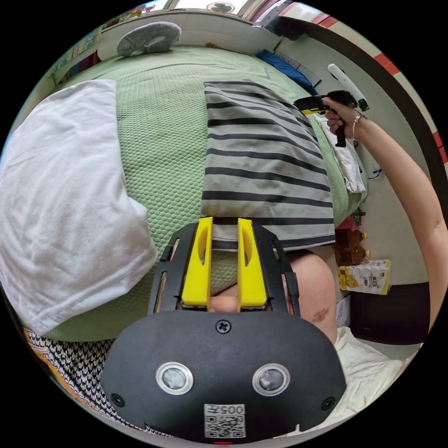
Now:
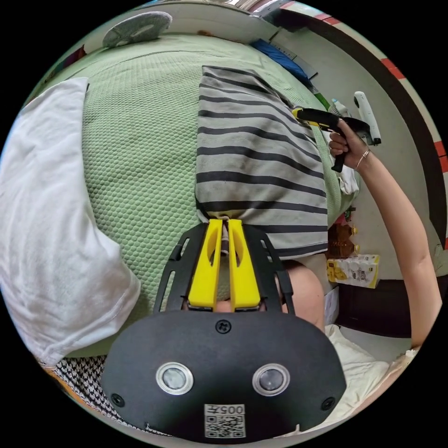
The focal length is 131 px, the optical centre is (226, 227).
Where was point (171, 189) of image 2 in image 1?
[192, 175]
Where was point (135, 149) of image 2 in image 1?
[162, 143]
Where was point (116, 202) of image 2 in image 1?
[144, 183]
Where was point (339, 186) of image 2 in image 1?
[345, 186]
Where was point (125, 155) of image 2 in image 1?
[153, 147]
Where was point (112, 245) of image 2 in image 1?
[140, 207]
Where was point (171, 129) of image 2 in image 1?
[192, 130]
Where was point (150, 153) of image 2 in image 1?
[175, 147]
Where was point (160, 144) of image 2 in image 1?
[183, 141]
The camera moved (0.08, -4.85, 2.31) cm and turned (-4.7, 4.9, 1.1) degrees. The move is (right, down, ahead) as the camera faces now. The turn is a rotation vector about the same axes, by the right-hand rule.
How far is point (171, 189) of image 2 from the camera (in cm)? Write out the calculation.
Same point in image 1: (192, 175)
Lens distortion: small
With the camera's turn undone = (192, 175) rotated by (4.7, -4.9, -1.1) degrees = (177, 161)
Parallax in y = 161 - 189 = -28 px
Pixels from centre = 161 - 227 = -66 px
Depth = (focal length · move down - pixels from centre · move ahead) / parallax = (131 · (-4.85) - (-66) · 2.31) / (-28) = (-635.35 - (-152.46)) / (-28) = -482.89 / (-28) = 17.2 cm
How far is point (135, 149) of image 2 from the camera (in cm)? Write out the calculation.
Same point in image 1: (162, 143)
Lens distortion: too large to triangulate
Depth by eye ≈ 14.6 cm
